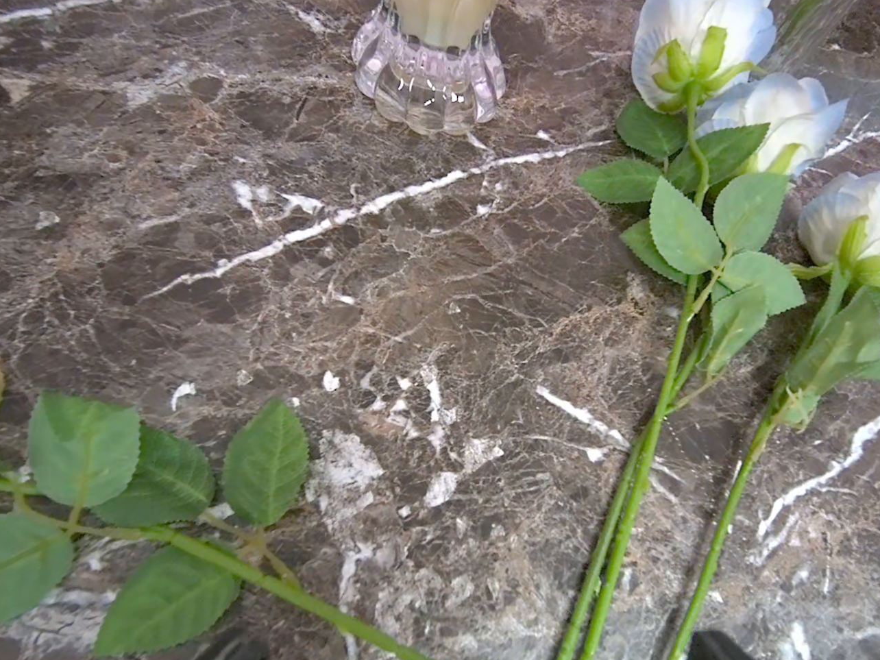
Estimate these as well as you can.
[request] If the creamy yellow vase's image x-coordinate (increasing rightward) were mistakenly reported using the white-bluish rose at (779, 101)'s, would the value be too small or too large?
[reply] Too large
[request] Would pulling the white-bluish rose at (779, 101) toward the creamy yellow vase mean dragging it to the left in the image?
[reply] Yes
